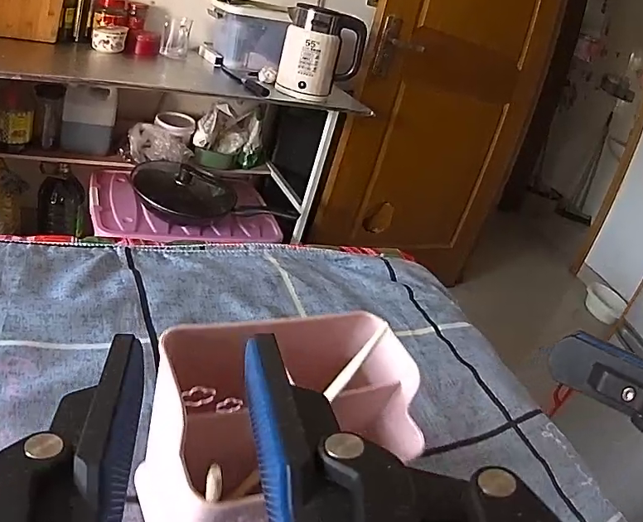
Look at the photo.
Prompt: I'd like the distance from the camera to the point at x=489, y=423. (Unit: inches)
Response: The point at x=489, y=423 is at a depth of 19.0 inches.

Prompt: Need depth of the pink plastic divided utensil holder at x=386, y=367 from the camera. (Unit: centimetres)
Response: Relative to the camera, the pink plastic divided utensil holder at x=386, y=367 sits at a depth of 32.4 centimetres.

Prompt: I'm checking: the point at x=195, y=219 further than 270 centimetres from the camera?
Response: No

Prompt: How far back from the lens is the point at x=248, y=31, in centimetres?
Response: The point at x=248, y=31 sits 130.6 centimetres from the camera.

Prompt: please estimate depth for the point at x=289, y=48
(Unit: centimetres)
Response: The depth of the point at x=289, y=48 is 120.8 centimetres.

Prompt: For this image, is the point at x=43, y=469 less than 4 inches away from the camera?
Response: Yes

